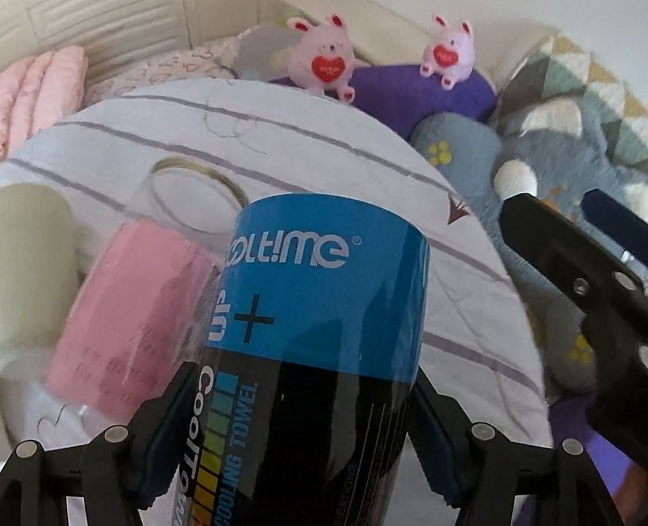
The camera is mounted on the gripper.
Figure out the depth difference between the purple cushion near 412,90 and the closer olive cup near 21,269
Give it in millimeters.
469 mm

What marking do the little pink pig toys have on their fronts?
A red heart

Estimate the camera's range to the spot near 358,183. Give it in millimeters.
241 mm

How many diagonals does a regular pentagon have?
A regular pentagon has five diagonals.

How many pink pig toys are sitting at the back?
Two

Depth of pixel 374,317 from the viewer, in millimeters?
77 mm

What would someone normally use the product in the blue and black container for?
It's a cooling towel, used to help a person cool down.

